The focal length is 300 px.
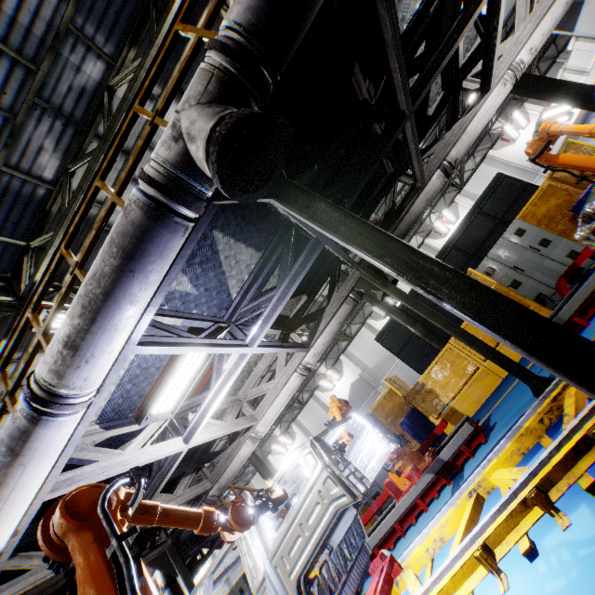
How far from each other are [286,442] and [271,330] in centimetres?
2448

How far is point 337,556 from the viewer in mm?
3512

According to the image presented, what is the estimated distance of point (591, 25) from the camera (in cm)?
1248

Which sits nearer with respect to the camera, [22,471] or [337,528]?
[22,471]

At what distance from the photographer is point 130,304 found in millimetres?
2387

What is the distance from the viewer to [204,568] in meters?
29.5

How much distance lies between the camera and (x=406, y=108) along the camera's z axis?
386 centimetres

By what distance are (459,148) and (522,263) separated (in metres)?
5.04

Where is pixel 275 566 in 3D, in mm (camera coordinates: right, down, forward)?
(-217, 2673, 2955)

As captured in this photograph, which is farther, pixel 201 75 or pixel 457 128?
pixel 457 128

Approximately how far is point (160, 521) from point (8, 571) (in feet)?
12.5

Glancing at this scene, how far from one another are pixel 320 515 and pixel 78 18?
8577mm

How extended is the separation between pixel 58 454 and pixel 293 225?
3.81 meters

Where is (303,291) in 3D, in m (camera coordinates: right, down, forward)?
(0.13, -0.13, 6.42)

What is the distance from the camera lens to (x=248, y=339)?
4633mm

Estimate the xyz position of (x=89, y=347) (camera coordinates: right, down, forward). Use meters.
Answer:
(-1.66, 0.40, 2.38)

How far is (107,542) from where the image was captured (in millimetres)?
1681

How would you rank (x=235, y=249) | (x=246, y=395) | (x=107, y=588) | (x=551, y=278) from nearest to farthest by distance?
(x=107, y=588) → (x=235, y=249) → (x=246, y=395) → (x=551, y=278)

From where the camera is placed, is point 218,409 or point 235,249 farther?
point 218,409

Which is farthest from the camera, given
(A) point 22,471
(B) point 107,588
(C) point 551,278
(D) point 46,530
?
(C) point 551,278

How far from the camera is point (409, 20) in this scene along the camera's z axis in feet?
13.6

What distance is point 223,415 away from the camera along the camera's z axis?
7.05 m

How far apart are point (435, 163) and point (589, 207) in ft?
9.22
